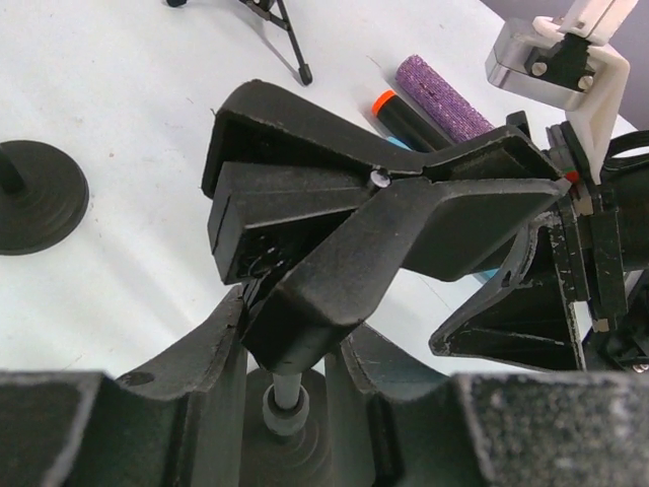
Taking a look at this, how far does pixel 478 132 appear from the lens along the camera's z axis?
19.91 inches

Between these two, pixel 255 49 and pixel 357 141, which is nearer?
pixel 357 141

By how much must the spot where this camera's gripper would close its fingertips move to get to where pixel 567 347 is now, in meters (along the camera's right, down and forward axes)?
(0.134, 0.033, 0.078)

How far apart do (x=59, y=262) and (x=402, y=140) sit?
0.369 meters

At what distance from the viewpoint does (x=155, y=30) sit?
48.9 cm

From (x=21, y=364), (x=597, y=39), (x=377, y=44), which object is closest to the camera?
(x=597, y=39)

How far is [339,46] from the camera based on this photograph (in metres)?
0.554

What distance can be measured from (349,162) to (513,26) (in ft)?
0.491

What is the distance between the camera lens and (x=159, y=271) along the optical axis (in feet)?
1.242

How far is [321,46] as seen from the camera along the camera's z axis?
54.6 cm

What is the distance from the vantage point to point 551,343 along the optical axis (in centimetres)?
23.1

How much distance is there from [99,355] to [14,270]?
0.104 metres

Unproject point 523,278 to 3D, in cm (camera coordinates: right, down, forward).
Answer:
(9.3, 1.6, 21.1)

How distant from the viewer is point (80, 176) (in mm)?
384

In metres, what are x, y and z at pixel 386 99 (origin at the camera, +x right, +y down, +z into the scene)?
(0.069, -0.161, 0.495)

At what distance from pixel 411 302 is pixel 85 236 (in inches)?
12.15

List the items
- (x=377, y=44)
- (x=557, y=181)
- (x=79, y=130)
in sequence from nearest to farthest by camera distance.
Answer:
(x=557, y=181) → (x=79, y=130) → (x=377, y=44)

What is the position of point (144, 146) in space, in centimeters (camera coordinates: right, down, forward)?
(-18.0, -9.7, 42.5)

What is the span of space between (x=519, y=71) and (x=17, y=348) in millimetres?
383

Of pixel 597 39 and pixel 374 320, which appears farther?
pixel 374 320

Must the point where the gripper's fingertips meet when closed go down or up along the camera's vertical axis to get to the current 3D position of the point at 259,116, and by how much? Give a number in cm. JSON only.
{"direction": "up", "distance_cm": 4.5}

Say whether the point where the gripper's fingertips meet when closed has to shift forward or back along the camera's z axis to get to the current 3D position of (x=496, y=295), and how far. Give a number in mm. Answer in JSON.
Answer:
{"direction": "forward", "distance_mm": 77}

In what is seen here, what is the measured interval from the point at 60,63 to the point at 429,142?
403 mm

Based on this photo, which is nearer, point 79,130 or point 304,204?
point 304,204

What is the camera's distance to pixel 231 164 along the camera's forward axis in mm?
88

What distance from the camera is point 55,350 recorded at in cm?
33.0

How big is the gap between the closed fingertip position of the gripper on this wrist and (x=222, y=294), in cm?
25.1
